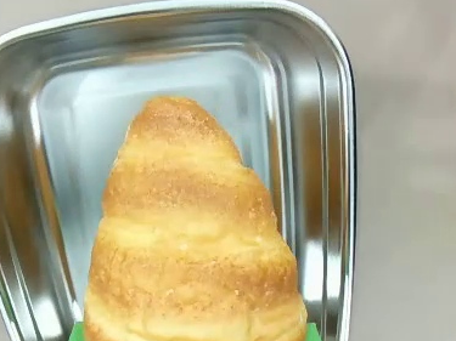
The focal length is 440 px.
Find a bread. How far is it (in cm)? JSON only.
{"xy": [197, 316], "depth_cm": 9.9}
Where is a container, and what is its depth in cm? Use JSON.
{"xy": [51, 97], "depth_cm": 17.1}
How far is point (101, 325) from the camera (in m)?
0.106
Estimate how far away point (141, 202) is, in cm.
10.8
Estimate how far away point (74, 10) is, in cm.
16.2
